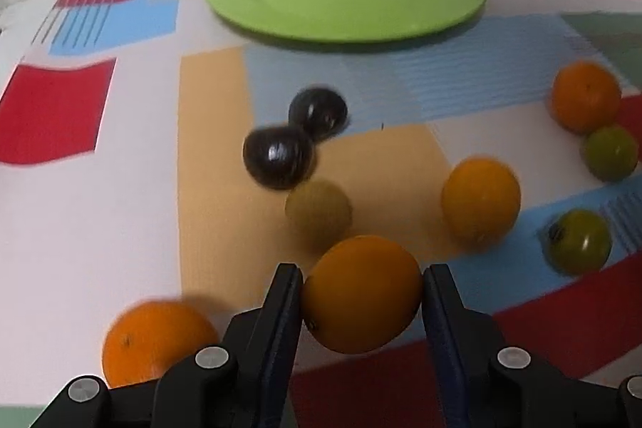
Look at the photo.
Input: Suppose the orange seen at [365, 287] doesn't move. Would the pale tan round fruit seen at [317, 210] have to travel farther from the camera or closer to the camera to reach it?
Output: Closer.
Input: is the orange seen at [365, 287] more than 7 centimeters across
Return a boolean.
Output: False
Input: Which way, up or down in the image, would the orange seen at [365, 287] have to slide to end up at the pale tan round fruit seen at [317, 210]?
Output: Up.
